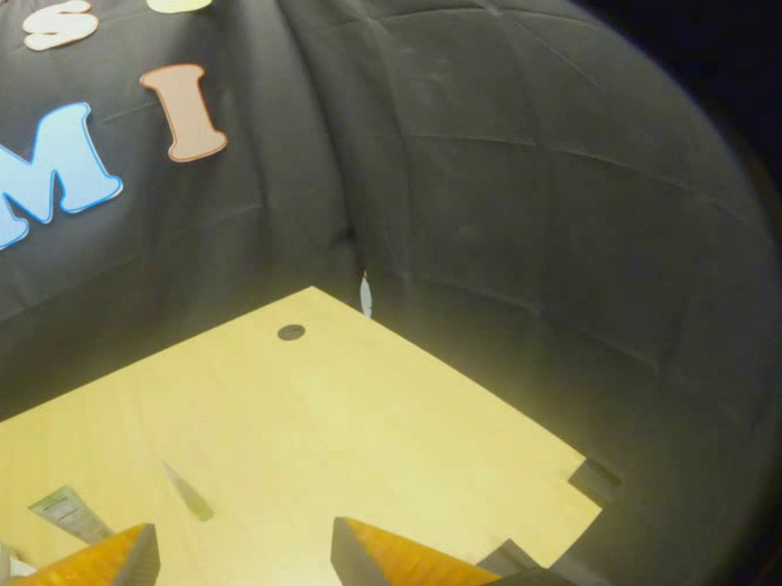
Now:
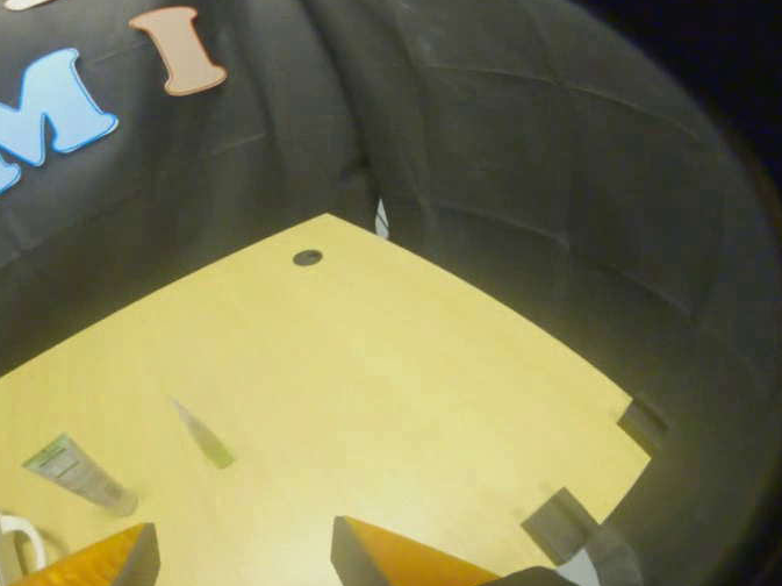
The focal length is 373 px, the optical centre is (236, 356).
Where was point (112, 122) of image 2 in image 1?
[117, 186]
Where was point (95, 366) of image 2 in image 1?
[91, 423]
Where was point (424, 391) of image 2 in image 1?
[387, 457]
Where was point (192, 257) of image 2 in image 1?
[184, 322]
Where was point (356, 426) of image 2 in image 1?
[324, 488]
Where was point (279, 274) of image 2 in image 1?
[264, 347]
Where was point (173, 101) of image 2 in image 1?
[176, 167]
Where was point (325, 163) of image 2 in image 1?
[314, 235]
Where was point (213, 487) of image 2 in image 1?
[196, 538]
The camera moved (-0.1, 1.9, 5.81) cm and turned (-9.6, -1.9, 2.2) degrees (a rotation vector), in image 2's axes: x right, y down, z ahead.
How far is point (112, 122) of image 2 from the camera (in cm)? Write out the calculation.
In image 1: (117, 186)
Lens distortion: too large to triangulate
Depth ~ 69.4 cm
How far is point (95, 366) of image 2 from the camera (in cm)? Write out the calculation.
In image 1: (91, 423)
Lens distortion: too large to triangulate
Depth ~ 59.5 cm
